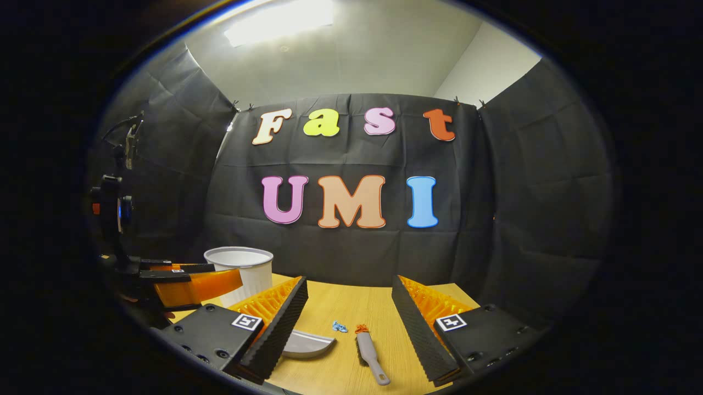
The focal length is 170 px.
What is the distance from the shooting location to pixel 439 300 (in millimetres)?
84

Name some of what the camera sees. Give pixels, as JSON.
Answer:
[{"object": "small grey broom", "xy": [369, 354]}]

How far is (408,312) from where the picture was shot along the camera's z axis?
0.300 feet
